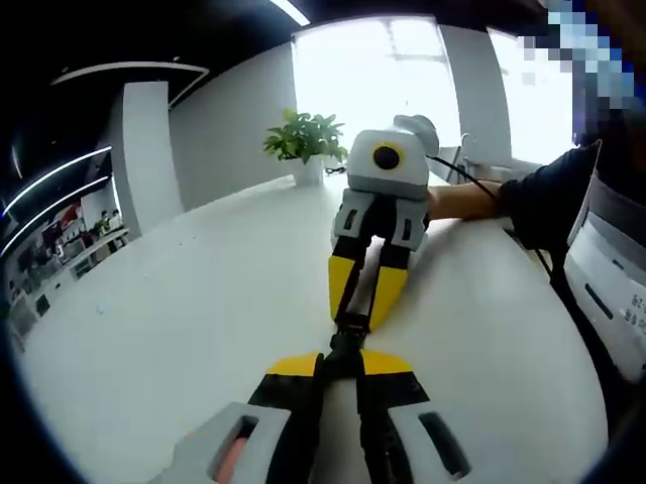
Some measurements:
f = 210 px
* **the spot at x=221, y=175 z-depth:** 2.84 meters
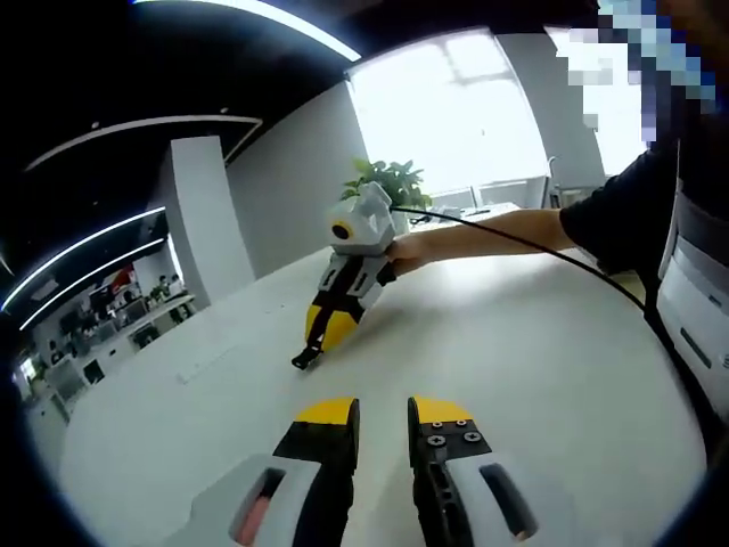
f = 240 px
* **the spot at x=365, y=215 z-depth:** 0.27 meters
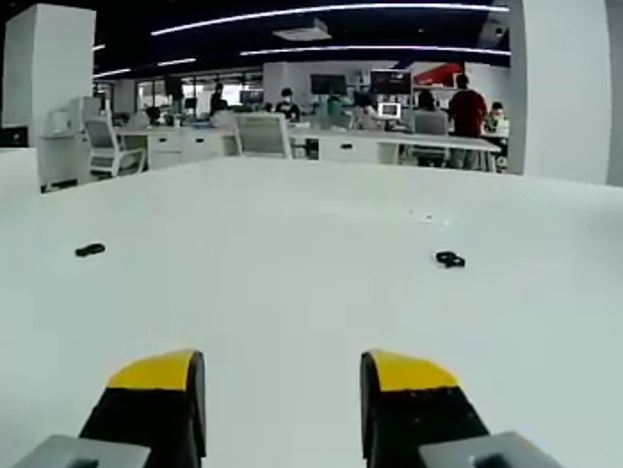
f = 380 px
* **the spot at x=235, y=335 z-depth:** 0.25 meters
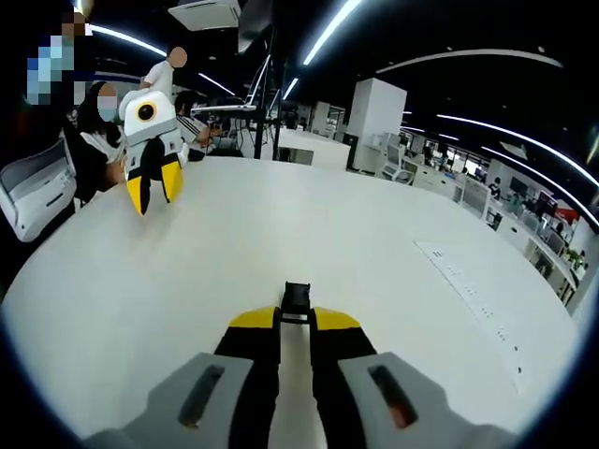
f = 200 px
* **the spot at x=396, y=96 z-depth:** 3.63 meters
